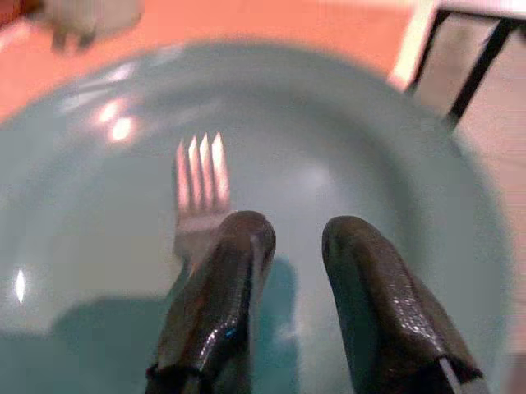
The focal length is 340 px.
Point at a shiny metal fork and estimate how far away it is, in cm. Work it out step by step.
Position in the image: (201, 185)
Endpoints: (176, 203), (229, 202)
Size in pixels = √((229 − 176)² + (203 − 202)²) = 53 px
Real size ≈ 2.5 cm
Depth = focal length × real size ÷ size in pixels = 340 × 2.5 ÷ 53 = 16.0 cm
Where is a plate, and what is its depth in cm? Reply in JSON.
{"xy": [324, 143], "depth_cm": 16.0}
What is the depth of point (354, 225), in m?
0.090
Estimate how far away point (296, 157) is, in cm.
16.2
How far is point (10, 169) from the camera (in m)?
0.150
